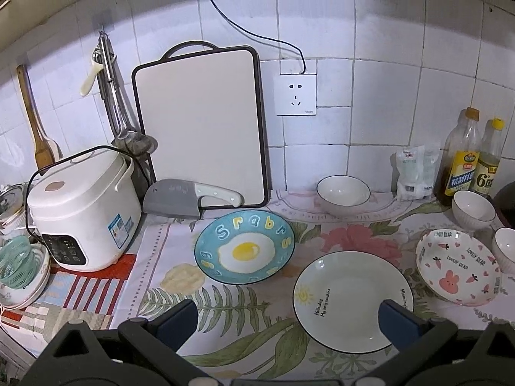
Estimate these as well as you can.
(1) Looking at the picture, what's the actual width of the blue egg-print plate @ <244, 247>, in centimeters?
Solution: 19.5 cm.
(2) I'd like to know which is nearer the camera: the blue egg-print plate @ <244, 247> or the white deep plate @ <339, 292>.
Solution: The white deep plate.
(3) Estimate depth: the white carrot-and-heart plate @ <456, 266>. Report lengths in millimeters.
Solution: 506 mm.
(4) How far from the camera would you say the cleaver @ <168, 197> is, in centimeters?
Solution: 62.1 cm.
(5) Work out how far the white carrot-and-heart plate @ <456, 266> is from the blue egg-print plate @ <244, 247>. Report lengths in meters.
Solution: 0.438 m.
